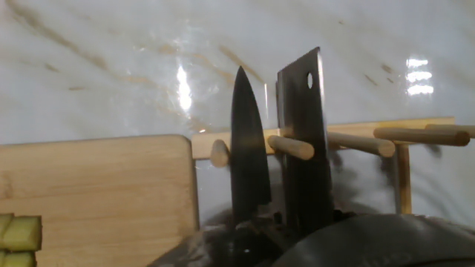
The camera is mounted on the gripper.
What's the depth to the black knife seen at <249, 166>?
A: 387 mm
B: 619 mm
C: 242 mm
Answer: C
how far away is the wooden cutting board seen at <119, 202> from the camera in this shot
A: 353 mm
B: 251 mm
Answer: B
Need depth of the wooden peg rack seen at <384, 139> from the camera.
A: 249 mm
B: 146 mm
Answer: A
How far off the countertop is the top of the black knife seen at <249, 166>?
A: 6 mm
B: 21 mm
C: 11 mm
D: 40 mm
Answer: D
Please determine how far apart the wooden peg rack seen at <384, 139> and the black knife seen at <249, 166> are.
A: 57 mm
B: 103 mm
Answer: B
